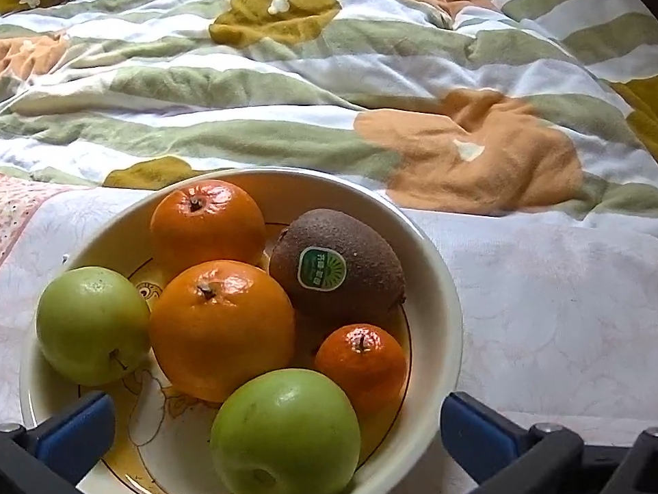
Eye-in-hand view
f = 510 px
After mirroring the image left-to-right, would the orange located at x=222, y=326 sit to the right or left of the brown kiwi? right
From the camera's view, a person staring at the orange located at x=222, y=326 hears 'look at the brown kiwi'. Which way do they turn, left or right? right
